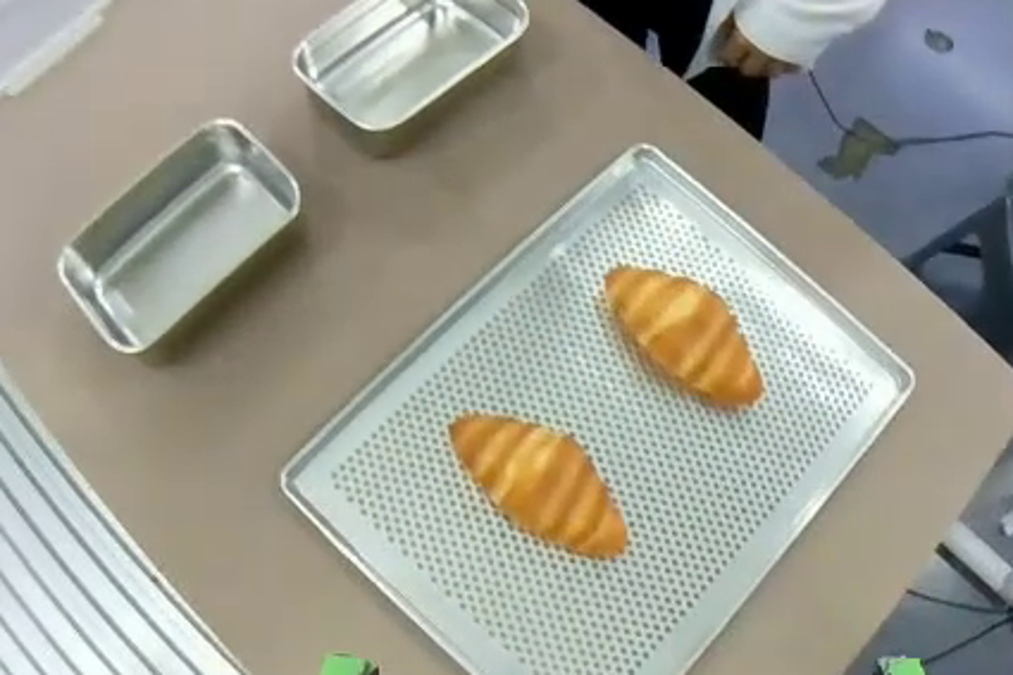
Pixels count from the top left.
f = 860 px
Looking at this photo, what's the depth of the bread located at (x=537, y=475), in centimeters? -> About 57.6 centimeters
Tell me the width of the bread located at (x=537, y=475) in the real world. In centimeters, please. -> About 6.9 centimeters
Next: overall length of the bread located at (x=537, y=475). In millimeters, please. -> About 128 millimeters
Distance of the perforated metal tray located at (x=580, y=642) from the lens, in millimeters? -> About 598 millimeters
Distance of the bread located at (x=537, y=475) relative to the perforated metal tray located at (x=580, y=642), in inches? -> About 4.9 inches
